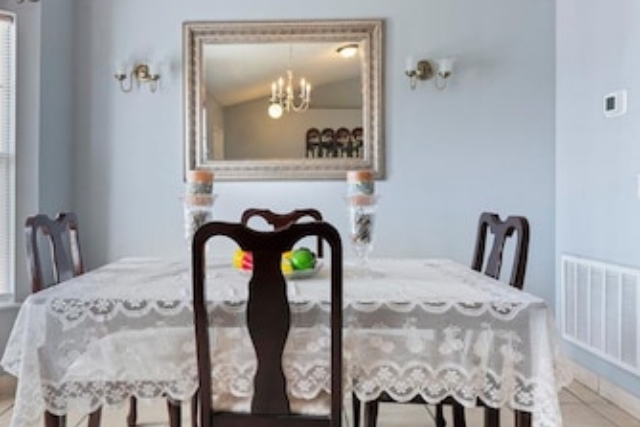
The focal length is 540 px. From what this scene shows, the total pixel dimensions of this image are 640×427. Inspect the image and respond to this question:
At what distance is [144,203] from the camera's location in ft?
11.4

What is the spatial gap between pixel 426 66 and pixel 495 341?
2220 mm

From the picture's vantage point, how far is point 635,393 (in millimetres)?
2819

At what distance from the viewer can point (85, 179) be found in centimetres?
343

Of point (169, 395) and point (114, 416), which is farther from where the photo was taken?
point (114, 416)

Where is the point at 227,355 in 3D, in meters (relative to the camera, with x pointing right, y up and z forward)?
(-0.29, -0.43, 1.62)

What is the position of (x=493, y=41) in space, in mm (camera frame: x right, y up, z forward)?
(1092, 1106, 3488)

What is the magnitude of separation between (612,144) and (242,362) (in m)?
2.39

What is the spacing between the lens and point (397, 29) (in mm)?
3453

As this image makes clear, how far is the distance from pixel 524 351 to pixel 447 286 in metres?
0.32

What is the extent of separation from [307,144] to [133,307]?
82.4 inches

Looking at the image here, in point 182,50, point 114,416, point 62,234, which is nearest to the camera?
point 62,234

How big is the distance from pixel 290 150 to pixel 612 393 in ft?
7.37

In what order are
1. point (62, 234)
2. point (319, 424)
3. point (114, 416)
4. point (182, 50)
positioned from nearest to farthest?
point (319, 424), point (62, 234), point (114, 416), point (182, 50)

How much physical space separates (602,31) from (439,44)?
896 millimetres

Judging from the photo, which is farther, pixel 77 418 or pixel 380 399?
pixel 77 418

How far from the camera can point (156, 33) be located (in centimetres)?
341

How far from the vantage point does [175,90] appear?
11.3 feet

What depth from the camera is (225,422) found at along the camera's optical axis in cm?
156

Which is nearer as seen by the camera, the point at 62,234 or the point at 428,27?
the point at 62,234

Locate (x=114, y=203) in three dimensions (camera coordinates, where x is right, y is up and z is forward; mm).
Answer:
(-1372, 66, 3451)

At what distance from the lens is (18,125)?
2931 mm

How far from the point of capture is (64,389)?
1.56 metres
